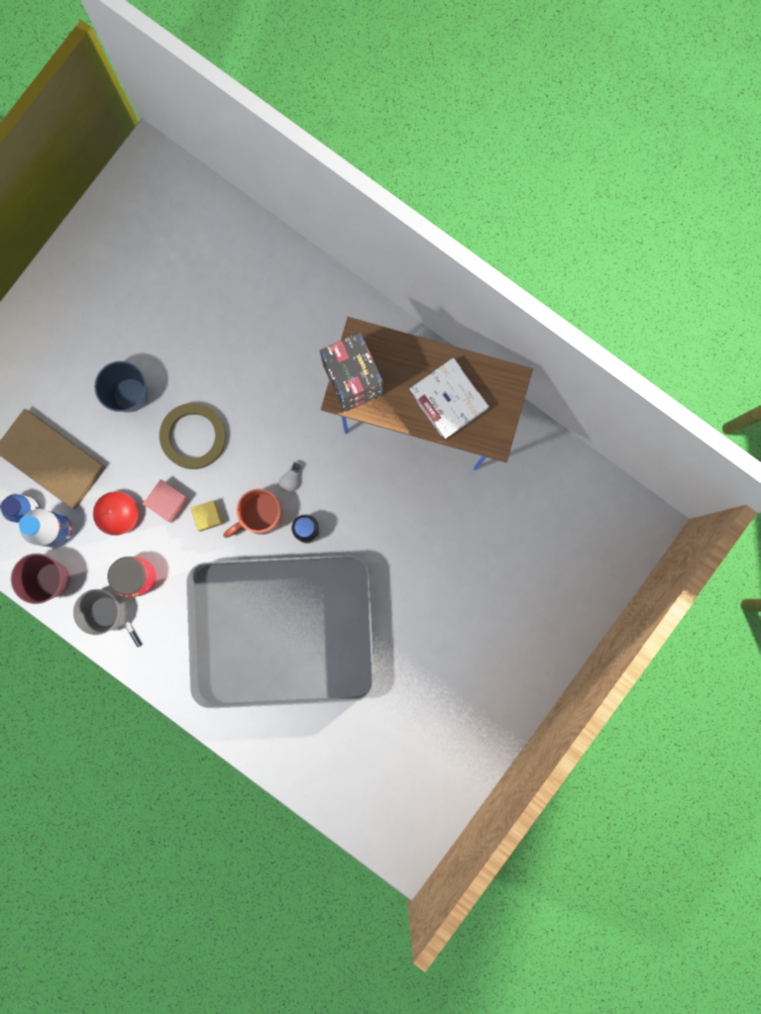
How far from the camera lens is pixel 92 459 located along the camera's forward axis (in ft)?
7.179

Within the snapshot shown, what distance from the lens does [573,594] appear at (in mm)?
2213

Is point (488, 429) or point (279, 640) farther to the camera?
point (279, 640)

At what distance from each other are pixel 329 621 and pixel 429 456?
0.320 metres

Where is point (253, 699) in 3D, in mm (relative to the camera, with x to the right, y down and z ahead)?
(-209, 317, 2196)

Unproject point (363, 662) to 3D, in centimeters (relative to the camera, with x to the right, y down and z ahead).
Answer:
(-2.9, 25.7, 220.1)

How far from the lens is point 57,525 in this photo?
2.103 meters

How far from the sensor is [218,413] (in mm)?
2231

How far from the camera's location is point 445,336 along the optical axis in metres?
2.214

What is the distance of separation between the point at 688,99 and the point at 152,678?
68.10 inches

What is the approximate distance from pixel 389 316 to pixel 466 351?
0.344 meters

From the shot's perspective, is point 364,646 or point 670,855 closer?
point 364,646

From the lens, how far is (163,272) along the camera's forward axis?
2.247m

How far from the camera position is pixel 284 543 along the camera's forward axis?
7.273 ft

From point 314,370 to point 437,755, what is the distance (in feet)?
2.196

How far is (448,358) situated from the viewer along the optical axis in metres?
1.929

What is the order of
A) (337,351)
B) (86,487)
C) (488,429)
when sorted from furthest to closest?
(86,487) > (488,429) > (337,351)
